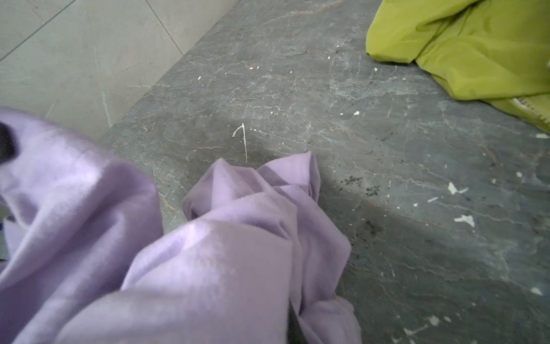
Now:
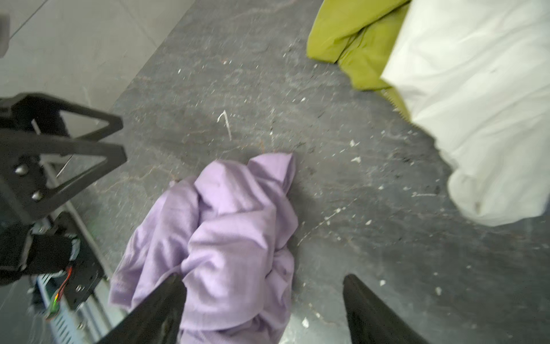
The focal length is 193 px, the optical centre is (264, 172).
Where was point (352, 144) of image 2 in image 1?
[453, 189]
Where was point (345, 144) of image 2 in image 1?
[438, 187]
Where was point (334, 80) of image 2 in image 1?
[408, 87]
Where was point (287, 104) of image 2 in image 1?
[331, 119]
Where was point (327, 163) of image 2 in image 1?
[404, 218]
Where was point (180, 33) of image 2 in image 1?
[208, 41]
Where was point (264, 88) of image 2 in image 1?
[299, 97]
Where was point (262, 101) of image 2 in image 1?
[295, 114]
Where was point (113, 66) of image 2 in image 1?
[135, 73]
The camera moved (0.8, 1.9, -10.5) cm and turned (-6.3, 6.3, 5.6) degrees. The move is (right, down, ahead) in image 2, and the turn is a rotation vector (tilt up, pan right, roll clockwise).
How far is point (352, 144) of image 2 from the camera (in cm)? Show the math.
Match in image 1: (453, 189)
Lens distortion: small
Without the rotation = (453, 189) rotated by (6.3, -6.3, -5.6) degrees = (415, 151)
Parallax in x = 415 - 352 = 63 px
Pixels from centre = 415 - 264 = 151 px
Depth = (focal length * move right - pixels from centre * move ahead) / parallax = (193 * 0.8 - 151 * (-10.5)) / 63 = (154.4 - (-1585.5)) / 63 = 1739.9 / 63 = 27.6 cm
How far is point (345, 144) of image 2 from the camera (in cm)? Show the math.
Match in image 1: (438, 187)
Lens distortion: small
Without the rotation = (438, 187) rotated by (6.3, -6.3, -5.6) degrees = (403, 151)
Parallax in x = 403 - 345 = 58 px
Pixels from centre = 403 - 264 = 139 px
Depth = (focal length * move right - pixels from centre * move ahead) / parallax = (193 * 0.8 - 139 * (-10.5)) / 58 = (154.4 - (-1459.5)) / 58 = 1613.9 / 58 = 27.8 cm
